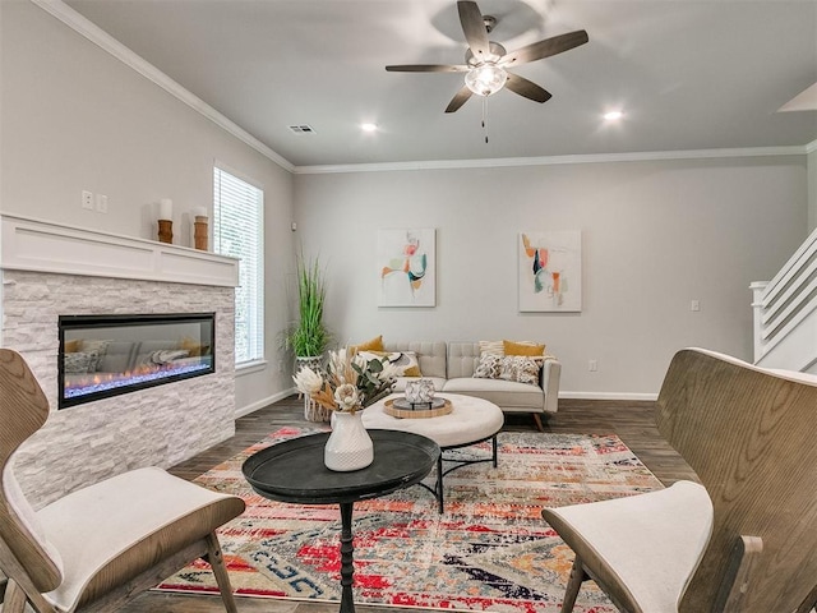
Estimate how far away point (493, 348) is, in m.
4.83
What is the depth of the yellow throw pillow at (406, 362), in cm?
467.6
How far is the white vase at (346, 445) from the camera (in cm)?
152.1
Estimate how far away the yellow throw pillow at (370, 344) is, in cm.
486.7
